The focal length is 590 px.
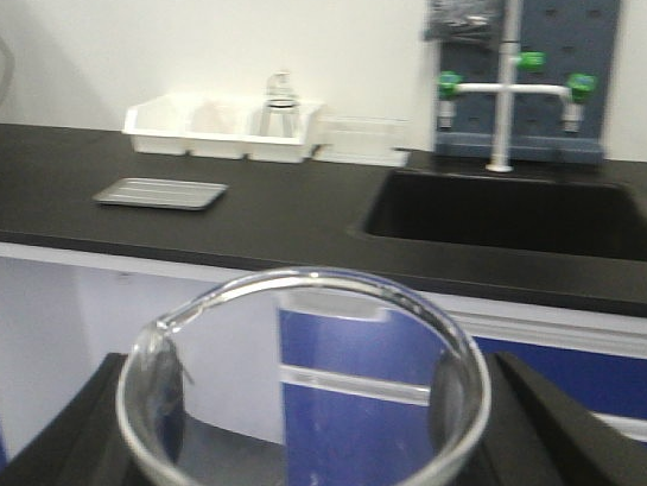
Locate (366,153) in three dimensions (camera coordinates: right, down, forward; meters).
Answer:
(0.104, -0.216, 1.423)

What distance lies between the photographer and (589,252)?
50.42 inches

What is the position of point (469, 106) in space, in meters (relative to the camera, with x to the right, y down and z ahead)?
(0.353, -0.331, 1.434)

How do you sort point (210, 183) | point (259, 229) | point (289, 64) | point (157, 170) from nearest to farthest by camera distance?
point (259, 229) → point (210, 183) → point (157, 170) → point (289, 64)

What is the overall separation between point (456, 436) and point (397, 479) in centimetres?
2.0

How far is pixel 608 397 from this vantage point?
88.4 cm

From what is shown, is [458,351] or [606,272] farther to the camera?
[606,272]

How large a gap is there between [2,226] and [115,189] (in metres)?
0.237

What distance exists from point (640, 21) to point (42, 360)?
1.554 meters

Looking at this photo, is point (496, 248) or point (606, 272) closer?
point (606, 272)

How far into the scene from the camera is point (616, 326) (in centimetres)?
82.6

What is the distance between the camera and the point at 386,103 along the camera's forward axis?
4.967 ft

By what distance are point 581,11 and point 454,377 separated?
4.574 feet

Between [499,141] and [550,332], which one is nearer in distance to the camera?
[550,332]

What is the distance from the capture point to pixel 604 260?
3.027ft

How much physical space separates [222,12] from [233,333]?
5.026 feet

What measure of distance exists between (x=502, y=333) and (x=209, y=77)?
3.574 feet

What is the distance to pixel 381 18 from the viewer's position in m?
1.432

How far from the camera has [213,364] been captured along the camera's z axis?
13.2 centimetres

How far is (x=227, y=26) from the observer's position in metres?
1.527

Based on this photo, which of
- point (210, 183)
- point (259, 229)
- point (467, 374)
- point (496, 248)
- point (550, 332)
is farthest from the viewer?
point (210, 183)

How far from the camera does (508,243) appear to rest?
132.1cm

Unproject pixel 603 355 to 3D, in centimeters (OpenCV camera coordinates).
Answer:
(39.9, 16.1, 85.7)
